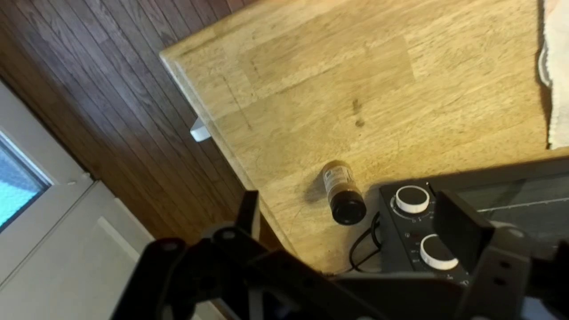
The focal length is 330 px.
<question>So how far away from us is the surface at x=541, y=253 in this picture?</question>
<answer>0.11 m</answer>
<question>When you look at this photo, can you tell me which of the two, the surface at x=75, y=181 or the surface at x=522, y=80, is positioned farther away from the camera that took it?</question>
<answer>the surface at x=75, y=181</answer>
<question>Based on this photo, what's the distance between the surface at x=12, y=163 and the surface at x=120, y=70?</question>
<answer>0.55 m</answer>
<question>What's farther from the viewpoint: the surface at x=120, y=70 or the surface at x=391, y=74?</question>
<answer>the surface at x=120, y=70</answer>
